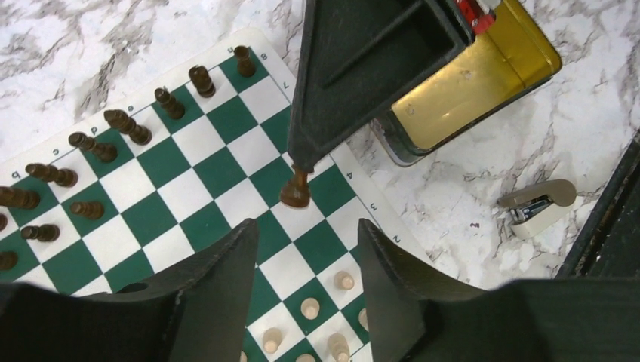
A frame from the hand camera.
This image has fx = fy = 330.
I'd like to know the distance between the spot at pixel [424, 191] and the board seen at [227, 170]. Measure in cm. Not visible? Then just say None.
18.9
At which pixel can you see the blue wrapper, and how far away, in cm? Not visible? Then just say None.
None
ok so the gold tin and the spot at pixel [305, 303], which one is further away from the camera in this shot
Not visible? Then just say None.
gold tin
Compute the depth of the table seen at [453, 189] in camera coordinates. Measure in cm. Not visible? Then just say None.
32.1
